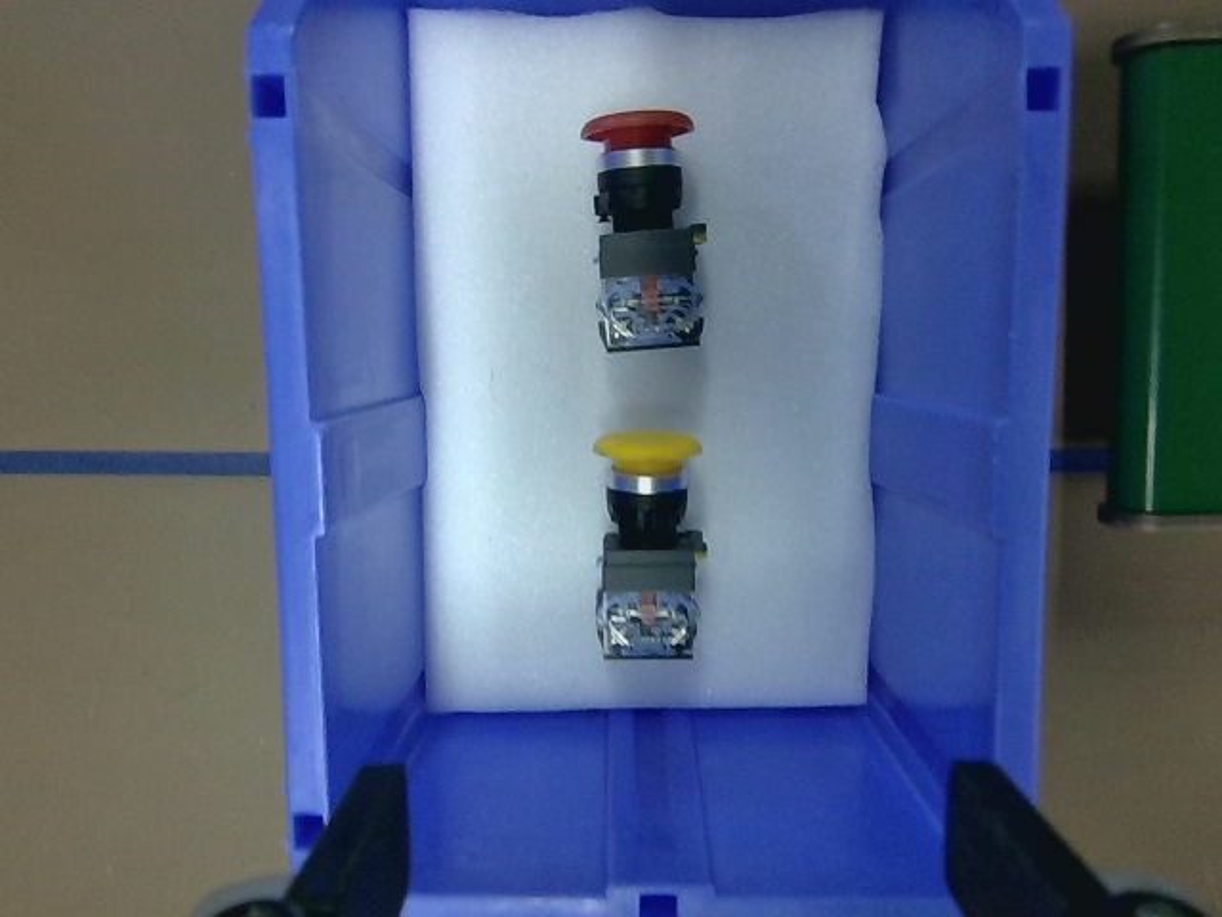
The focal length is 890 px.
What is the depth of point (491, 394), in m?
0.327
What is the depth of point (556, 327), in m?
0.323
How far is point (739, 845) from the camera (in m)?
0.270
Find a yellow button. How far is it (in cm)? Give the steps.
Position in the image: (652, 453)
Edges: (598, 453), (699, 453)
Apparent size = 699 - 598 = 101 px
Actual size ≈ 3.6 cm
Depth = focal length × actual size / apparent size = 890 × 3.6 / 101 = 31.7 cm
